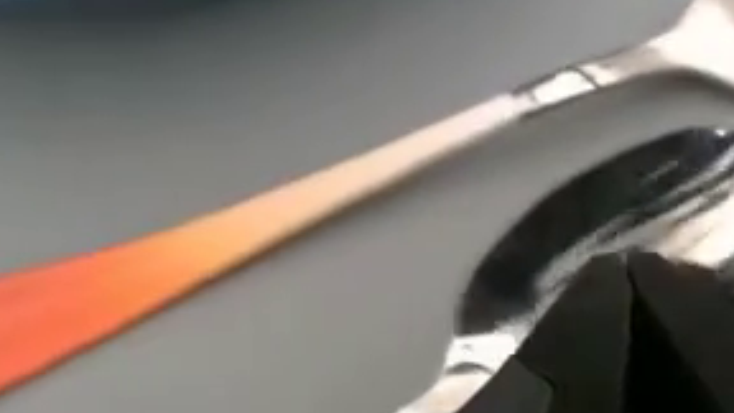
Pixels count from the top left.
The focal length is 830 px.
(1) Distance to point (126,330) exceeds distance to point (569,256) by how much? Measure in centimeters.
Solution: 2.6 cm
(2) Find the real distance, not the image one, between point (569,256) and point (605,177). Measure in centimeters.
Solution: 1.4 cm
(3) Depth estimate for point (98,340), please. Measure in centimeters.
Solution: 14.7 cm
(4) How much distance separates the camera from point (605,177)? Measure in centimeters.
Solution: 12.4 cm
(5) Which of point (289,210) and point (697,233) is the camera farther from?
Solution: point (289,210)
